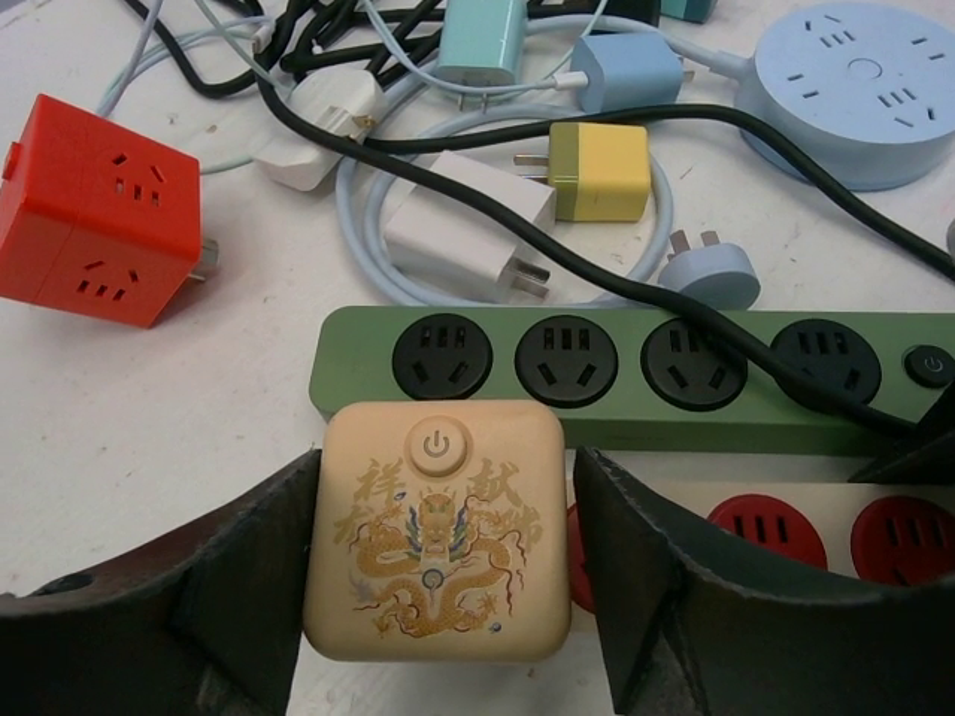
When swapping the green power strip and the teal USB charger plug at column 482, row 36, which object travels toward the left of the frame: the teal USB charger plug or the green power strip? the green power strip
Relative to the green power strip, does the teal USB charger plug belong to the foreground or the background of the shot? the background
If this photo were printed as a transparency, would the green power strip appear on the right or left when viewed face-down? left
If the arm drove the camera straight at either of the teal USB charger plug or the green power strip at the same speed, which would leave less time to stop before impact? the green power strip
